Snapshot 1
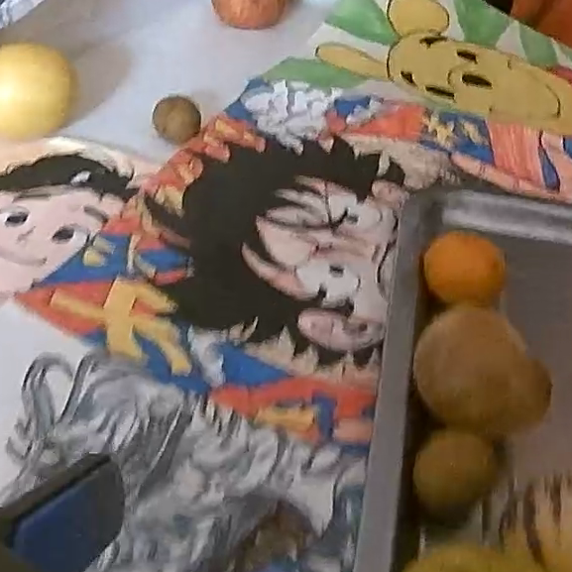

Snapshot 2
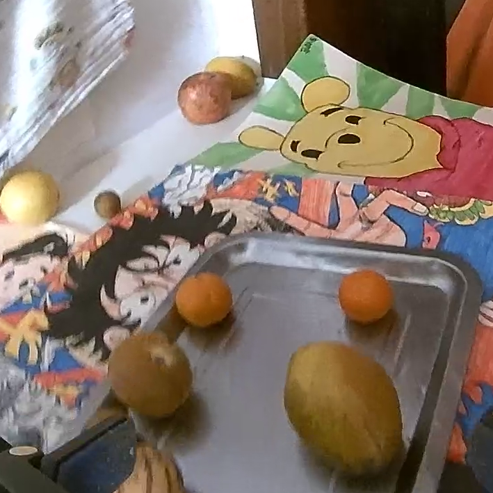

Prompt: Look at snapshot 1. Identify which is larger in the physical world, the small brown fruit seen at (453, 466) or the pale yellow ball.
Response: pale yellow ball

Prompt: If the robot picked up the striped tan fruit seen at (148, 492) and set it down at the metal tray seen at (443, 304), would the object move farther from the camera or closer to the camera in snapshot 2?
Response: farther

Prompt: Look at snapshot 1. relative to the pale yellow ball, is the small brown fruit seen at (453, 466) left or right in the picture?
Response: right

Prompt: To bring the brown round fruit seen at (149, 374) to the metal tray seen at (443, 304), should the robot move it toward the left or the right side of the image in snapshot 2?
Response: right

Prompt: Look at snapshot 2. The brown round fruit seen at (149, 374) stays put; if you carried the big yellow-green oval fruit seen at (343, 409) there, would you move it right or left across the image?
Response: left

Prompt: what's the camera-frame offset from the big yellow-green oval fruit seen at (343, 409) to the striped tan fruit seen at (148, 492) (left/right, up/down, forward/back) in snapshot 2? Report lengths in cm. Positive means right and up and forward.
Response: (-8.8, -3.8, -1.4)

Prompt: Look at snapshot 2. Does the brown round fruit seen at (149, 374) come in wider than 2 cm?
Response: yes

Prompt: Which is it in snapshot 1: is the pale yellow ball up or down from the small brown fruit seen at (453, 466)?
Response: up

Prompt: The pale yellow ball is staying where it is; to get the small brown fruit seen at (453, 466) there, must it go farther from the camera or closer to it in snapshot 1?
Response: farther

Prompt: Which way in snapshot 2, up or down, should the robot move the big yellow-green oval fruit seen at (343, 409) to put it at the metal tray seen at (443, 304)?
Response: up

